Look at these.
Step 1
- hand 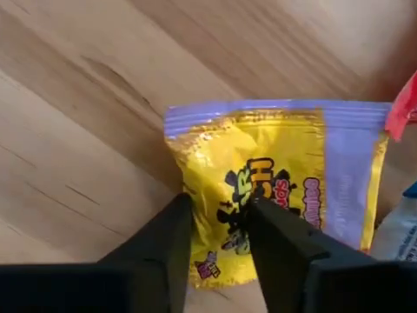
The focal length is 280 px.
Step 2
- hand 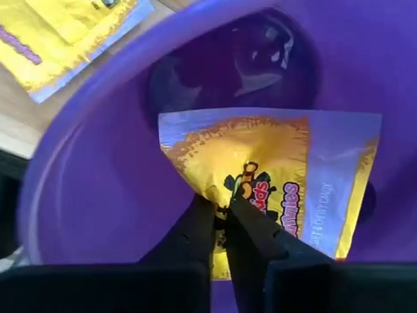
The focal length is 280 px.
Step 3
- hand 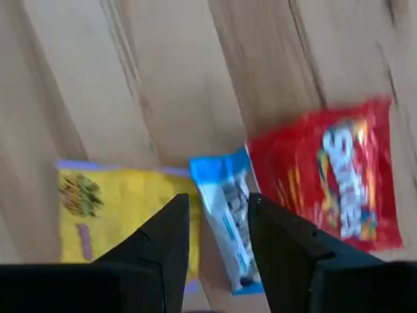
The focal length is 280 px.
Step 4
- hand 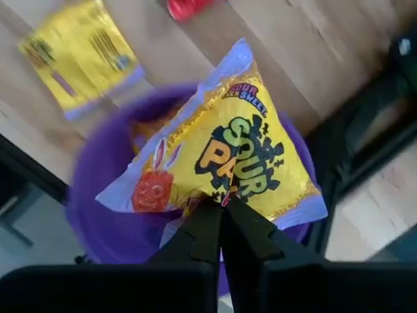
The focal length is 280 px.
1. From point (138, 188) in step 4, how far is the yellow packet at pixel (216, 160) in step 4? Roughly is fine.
0.03 m.
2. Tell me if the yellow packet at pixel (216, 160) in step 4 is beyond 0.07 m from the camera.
Yes.
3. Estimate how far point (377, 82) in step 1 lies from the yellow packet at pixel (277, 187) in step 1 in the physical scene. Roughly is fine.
0.06 m.
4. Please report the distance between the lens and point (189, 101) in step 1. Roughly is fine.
0.10 m.
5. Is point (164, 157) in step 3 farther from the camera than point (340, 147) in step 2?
Yes.
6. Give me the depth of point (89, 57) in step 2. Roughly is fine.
0.14 m.
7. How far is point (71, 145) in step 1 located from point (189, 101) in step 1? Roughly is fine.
0.04 m.
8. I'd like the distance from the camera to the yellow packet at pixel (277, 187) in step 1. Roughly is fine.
0.10 m.
